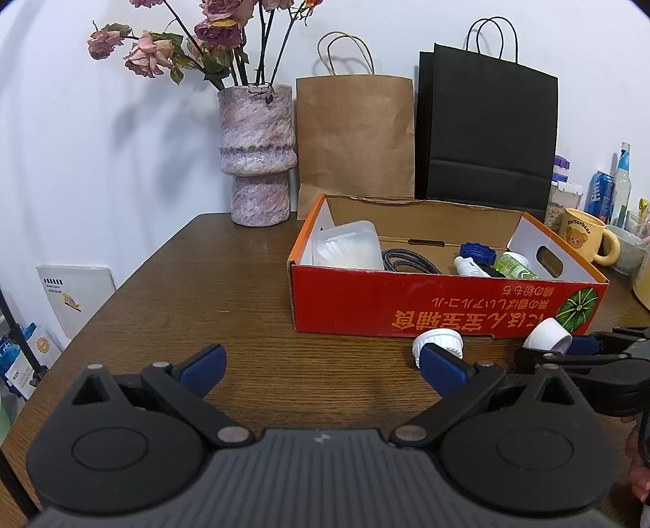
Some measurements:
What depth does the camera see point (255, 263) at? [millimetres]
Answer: About 394 millimetres
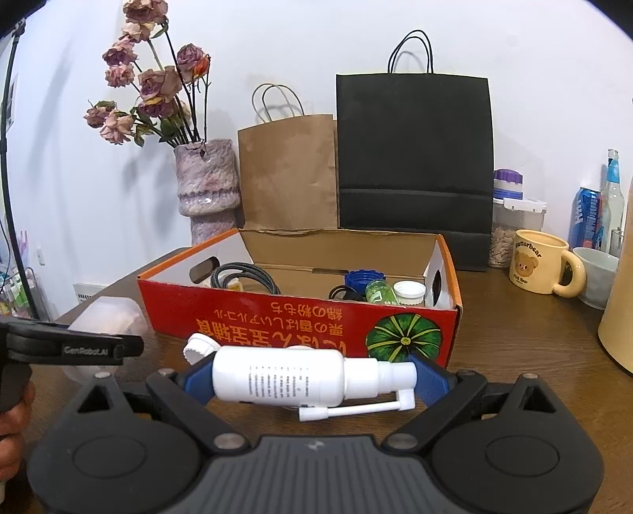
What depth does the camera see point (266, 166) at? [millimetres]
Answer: About 527 millimetres
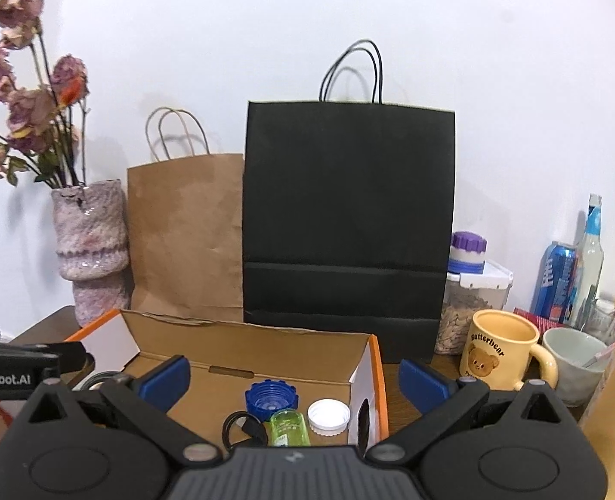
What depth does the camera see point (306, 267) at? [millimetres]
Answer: About 383 millimetres
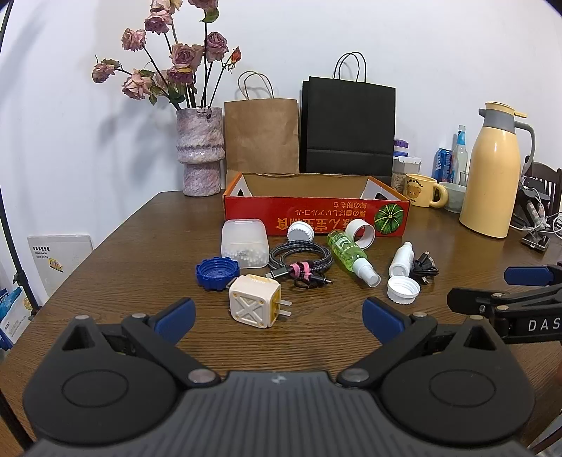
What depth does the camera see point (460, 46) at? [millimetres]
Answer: About 616 millimetres
